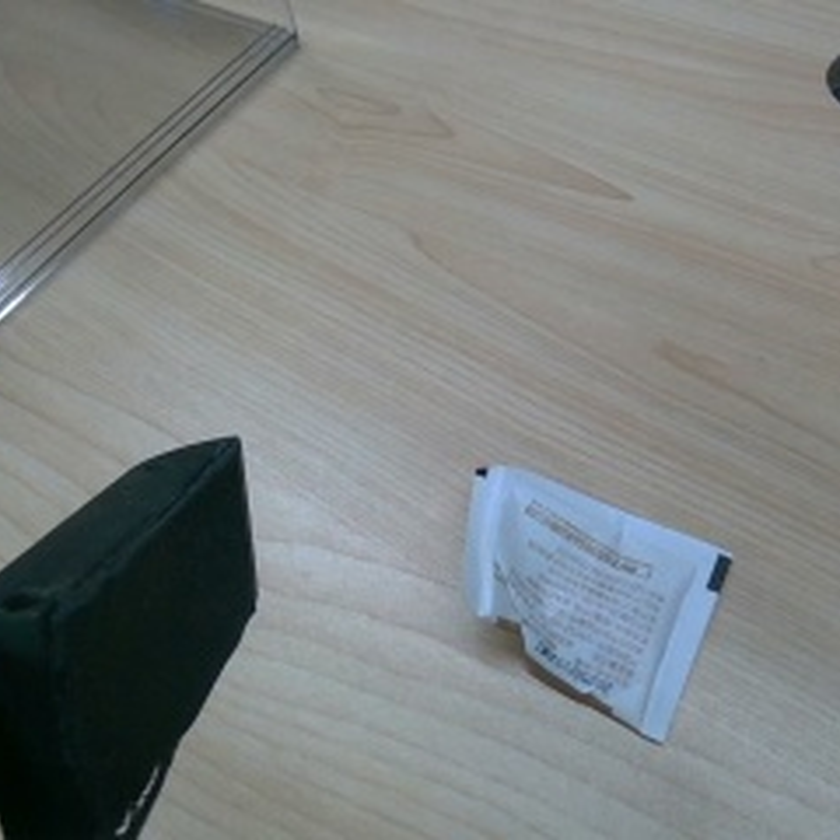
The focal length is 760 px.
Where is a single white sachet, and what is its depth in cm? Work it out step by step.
Pixel: (593, 593)
Edges: (466, 554), (699, 650)
Size in pixels = √((699 − 466)² + (650 − 554)²) = 252 px
Physical size ≈ 6.0 cm
Depth = focal length × physical size ÷ size in pixels = 760 × 6.0 ÷ 252 = 18.1 cm
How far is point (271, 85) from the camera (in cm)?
29.7
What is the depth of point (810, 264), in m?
0.243
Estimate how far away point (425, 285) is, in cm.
24.3
